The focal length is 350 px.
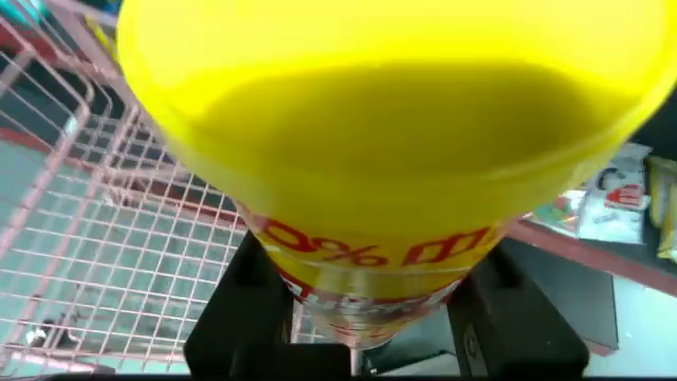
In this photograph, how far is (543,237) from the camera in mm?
666

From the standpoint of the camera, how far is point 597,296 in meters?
1.120

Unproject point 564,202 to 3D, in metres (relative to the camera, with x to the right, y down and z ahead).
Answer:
(0.423, 0.005, 0.648)

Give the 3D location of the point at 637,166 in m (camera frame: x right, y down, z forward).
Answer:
(0.621, -0.071, 0.716)

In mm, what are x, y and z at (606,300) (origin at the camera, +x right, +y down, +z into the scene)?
(871, 327, 1124)

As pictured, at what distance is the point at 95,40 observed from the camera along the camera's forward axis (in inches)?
15.23

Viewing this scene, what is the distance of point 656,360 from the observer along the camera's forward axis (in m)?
1.277

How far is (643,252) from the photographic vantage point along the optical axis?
2.267 feet

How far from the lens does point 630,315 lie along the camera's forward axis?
51.47 inches

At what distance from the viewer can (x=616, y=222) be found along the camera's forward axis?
2.222 ft

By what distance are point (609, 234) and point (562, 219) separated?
0.377ft

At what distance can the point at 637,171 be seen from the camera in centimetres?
70.9

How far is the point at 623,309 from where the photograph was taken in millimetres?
1304
